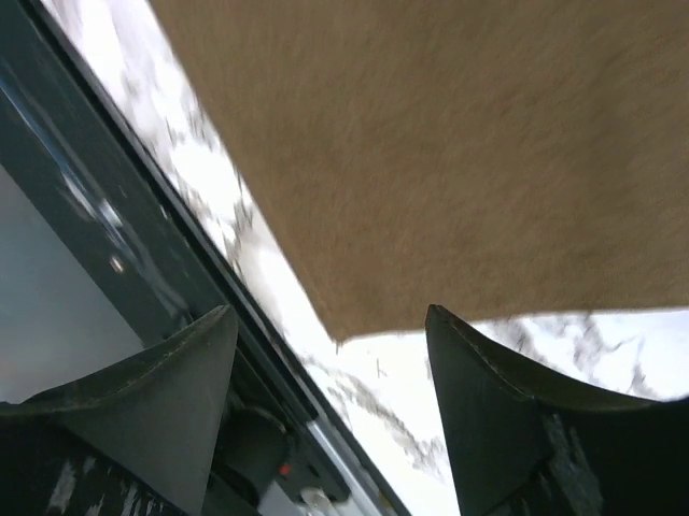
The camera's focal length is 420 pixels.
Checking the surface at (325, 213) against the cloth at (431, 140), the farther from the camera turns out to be the surface at (325, 213).
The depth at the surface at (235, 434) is 0.314 metres.
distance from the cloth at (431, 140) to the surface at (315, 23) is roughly 0.080 metres
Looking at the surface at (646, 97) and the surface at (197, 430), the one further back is the surface at (646, 97).
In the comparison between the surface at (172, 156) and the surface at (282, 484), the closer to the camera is the surface at (172, 156).
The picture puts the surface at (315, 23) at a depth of 0.205 metres.
